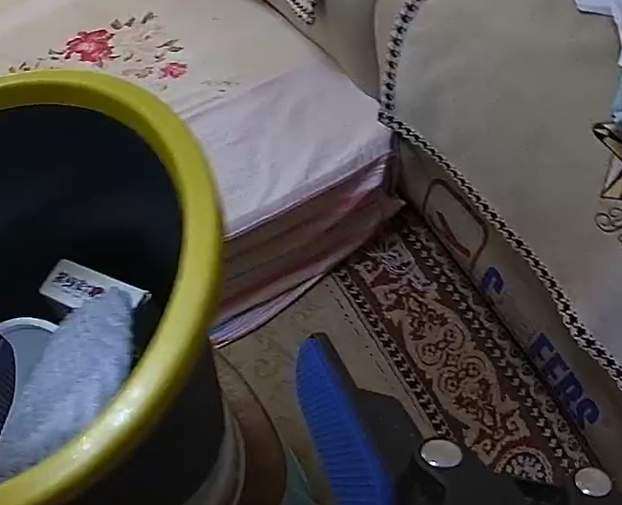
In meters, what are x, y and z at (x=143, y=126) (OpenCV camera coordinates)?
(-0.073, -0.056, 0.233)

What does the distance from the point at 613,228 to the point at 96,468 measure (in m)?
0.526

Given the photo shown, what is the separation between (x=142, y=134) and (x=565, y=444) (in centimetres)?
82.1

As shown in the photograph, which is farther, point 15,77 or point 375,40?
point 375,40

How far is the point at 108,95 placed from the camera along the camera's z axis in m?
0.241

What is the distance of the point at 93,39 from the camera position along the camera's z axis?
1.095m

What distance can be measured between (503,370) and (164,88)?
78.4 centimetres

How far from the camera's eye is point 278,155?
85.6 cm

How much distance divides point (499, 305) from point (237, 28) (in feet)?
2.406

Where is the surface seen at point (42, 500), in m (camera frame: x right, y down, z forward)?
(-0.077, 0.079, 0.143)

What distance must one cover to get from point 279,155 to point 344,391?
30.49 inches

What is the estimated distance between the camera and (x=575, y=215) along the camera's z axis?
54.5cm

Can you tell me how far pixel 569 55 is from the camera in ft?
1.814

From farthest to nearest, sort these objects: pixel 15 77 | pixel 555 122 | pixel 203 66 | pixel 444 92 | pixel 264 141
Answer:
pixel 203 66, pixel 264 141, pixel 444 92, pixel 555 122, pixel 15 77

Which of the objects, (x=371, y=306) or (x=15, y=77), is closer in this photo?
(x=15, y=77)

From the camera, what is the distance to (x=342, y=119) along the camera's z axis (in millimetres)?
889

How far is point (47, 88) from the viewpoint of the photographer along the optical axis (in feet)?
0.825

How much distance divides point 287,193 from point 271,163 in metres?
0.067

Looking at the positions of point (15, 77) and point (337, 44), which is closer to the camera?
point (15, 77)

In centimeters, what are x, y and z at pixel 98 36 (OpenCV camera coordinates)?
(-46.0, -48.8, 110.3)

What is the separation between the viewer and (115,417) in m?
0.159

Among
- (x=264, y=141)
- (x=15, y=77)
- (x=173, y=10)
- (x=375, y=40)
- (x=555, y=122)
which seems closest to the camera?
(x=15, y=77)

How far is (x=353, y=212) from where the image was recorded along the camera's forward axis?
3.006 feet
